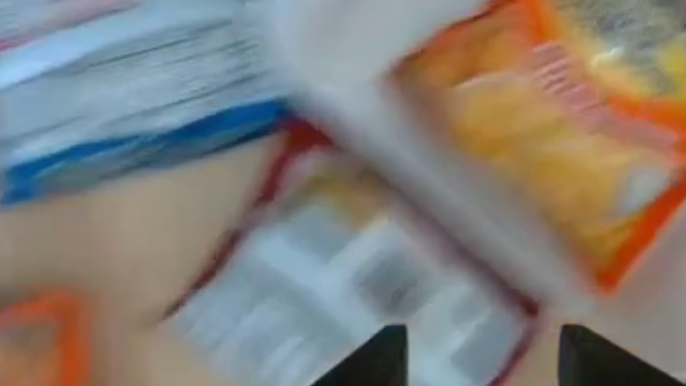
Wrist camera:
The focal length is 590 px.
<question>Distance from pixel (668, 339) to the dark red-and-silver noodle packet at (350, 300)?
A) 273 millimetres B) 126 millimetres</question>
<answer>B</answer>
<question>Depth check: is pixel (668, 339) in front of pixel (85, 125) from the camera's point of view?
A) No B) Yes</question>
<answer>B</answer>
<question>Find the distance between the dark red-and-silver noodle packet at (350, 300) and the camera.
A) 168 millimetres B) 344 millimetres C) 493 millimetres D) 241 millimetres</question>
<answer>D</answer>
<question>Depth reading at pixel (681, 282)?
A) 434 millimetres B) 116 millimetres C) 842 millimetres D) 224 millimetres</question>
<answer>D</answer>
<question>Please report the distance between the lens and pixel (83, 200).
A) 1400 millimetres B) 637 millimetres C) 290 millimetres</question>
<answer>C</answer>
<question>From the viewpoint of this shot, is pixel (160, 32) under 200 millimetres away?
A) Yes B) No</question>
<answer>B</answer>
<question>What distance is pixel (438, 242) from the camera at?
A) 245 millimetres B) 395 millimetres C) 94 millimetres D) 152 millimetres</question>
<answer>A</answer>
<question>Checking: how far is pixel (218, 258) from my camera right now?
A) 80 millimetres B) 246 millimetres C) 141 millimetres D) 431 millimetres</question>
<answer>B</answer>
